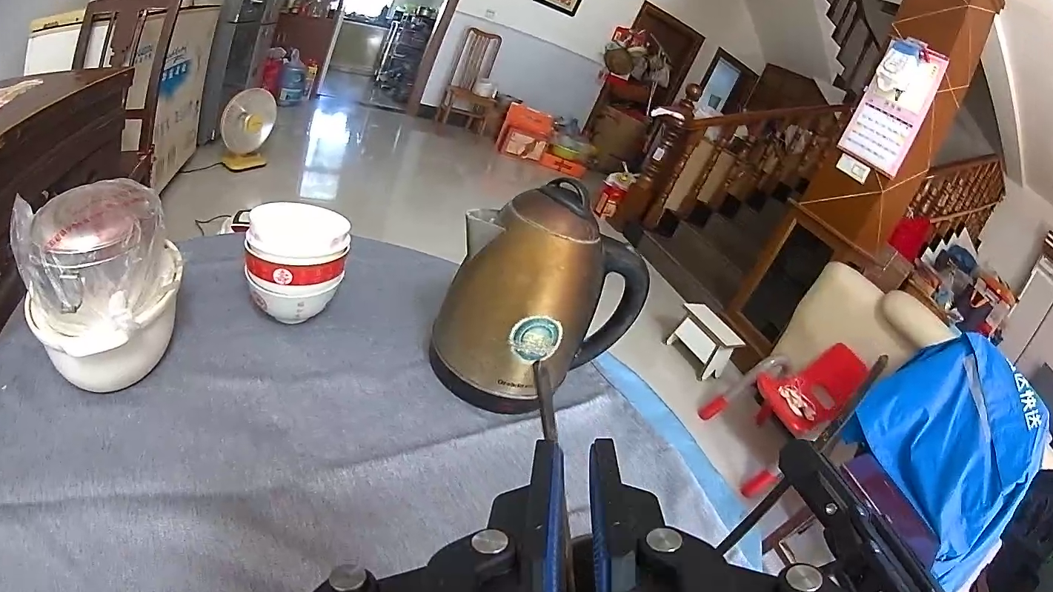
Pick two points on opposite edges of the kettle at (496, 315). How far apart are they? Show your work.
Real span ~ 22.7 cm
Opposite edges: (432, 371), (599, 227)
Apparent span = sqrt((599 - 432)**2 + (371 - 227)**2) = 221 px
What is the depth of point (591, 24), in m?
3.938
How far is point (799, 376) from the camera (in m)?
1.665
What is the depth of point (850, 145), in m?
1.705
